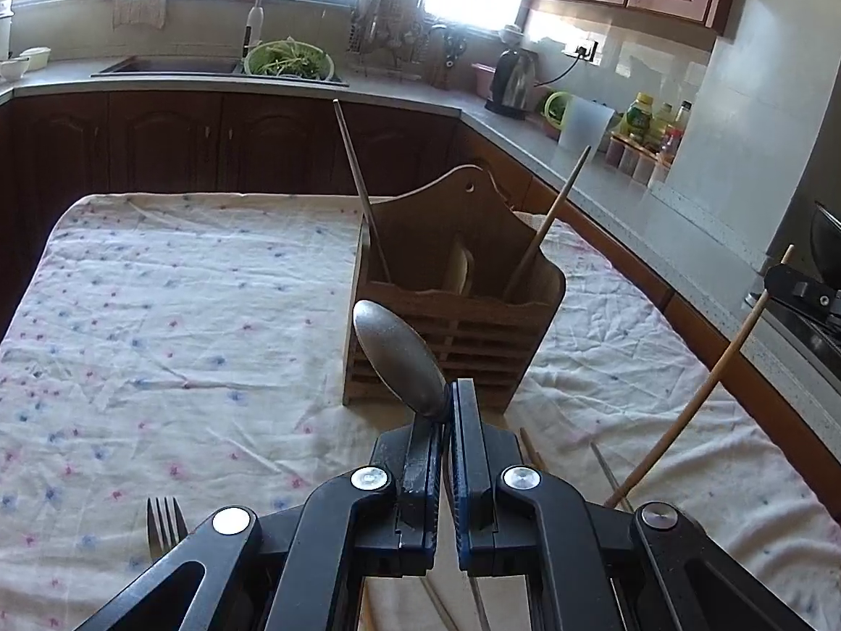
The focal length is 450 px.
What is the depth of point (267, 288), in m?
0.436
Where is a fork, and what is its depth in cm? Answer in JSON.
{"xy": [166, 524], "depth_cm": 20.4}
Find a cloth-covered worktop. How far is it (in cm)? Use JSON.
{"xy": [173, 311], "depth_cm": 36.9}
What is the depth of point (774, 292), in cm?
19.1
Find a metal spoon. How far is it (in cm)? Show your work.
Pixel: (399, 354)
Edges: (378, 376), (426, 344)
Apparent size = √((426 - 378)² + (376 - 344)²) = 58 px
True size ≈ 1.4 cm
Distance from the camera = focal length × true size / apparent size = 450 × 1.4 / 58 = 10.9 cm
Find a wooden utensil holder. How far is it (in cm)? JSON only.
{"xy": [463, 325], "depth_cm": 31.6}
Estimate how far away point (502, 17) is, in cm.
186.7
